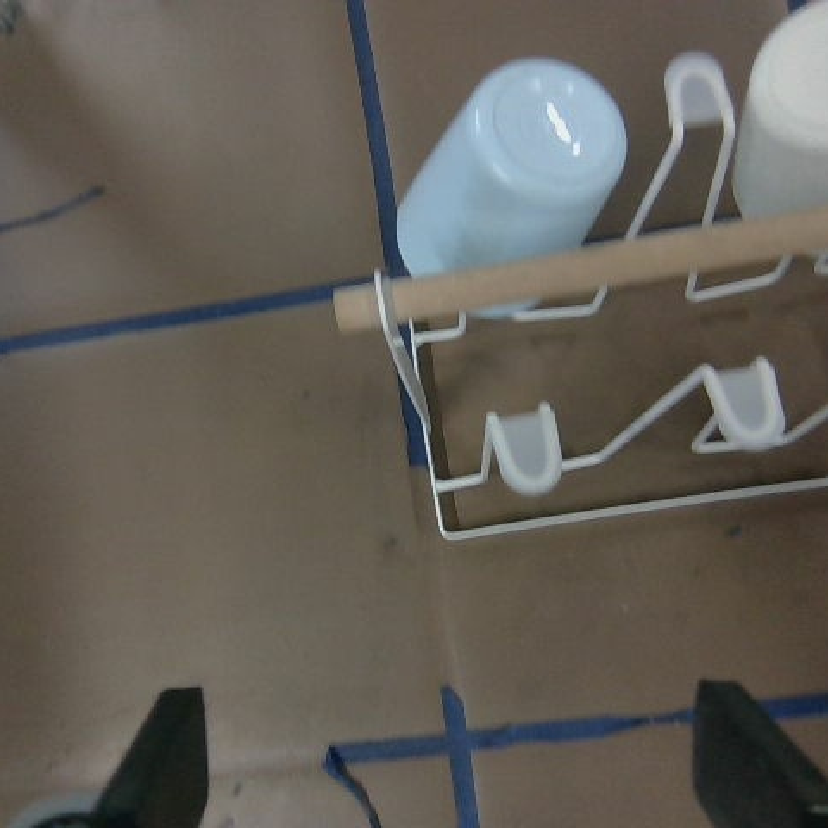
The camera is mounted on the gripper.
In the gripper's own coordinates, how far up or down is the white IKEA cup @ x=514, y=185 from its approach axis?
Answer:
up by 0.122 m
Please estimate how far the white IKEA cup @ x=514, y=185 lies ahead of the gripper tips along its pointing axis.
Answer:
about 0.124 m
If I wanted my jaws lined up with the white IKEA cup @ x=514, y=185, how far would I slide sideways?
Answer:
right by 0.031 m
